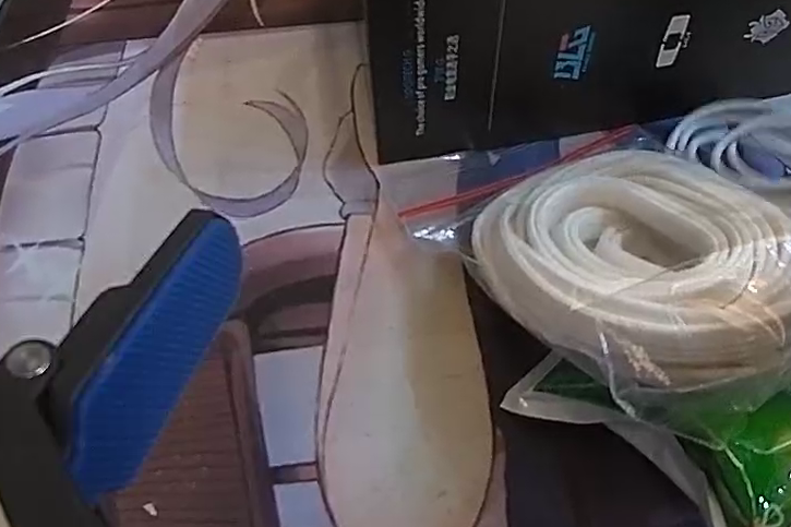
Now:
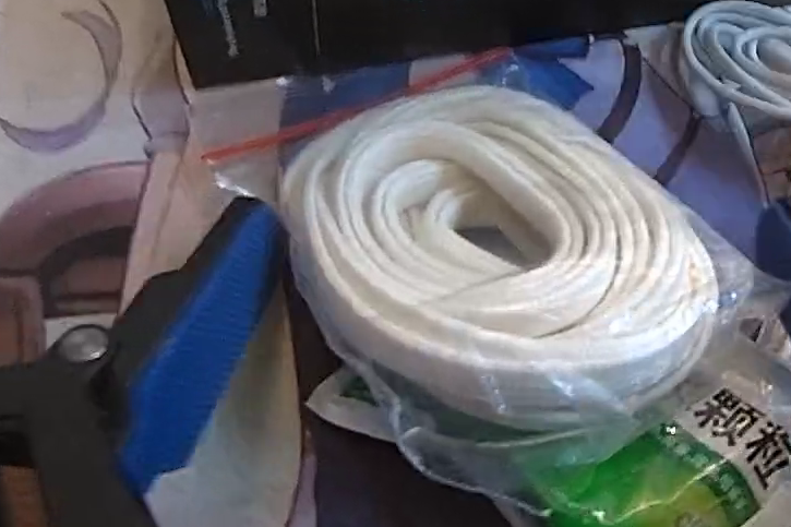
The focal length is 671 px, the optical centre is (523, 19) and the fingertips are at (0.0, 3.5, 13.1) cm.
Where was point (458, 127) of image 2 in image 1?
[615, 179]
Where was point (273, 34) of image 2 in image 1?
[454, 116]
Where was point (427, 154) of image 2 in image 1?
[590, 202]
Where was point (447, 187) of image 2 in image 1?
[610, 225]
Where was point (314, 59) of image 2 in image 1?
[484, 137]
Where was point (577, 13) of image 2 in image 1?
[687, 94]
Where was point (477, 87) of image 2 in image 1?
[621, 152]
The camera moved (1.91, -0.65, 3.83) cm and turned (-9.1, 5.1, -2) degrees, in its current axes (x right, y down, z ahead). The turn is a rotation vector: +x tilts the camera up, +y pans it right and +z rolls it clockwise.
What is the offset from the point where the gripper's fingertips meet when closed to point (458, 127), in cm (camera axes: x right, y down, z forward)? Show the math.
Match in image 1: (615, 179)
Lens distortion: small
With the camera's turn undone = (615, 179) rotated by (9.1, -5.1, 2) degrees = (549, 71)
Shift in x = 549 - 458 = 91 px
Pixels from centre = 549 - 523 = 26 px
Depth = (focal length * move right - pixels from centre * move ahead) / shift = (671 * 1.91 - 26 * 3.83) / 91 = (1281.61 - 99.58) / 91 = 1182.03 / 91 = 13.0 cm
Right of the camera = (x - centre x) * depth / focal length = (458 - 523) * 13.0 / 671 = -1.3 cm
Down from the camera = (y - centre y) * depth / focal length = (127 - 19) * 13.0 / 671 = 2.1 cm
From the fingertips = (right, down, depth) - fingertips = (-1.3, 2.1, 13.0) - (0.0, 3.5, 13.1) = (-1.3, -1.4, -0.1) cm
Between the fingers? maybe
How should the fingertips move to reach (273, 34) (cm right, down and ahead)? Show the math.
Match in image 1: (454, 116)
Lens distortion: too large to triangulate
Depth by eye: about 13.5 cm
Right of the camera: about -5.3 cm
Down from the camera: about 0.3 cm
From the fingertips = (right, down, depth) - fingertips = (-5.3, 0.3, 13.5) - (0.0, 3.5, 13.1) = (-5.3, -3.2, 0.4) cm
Between the fingers? no
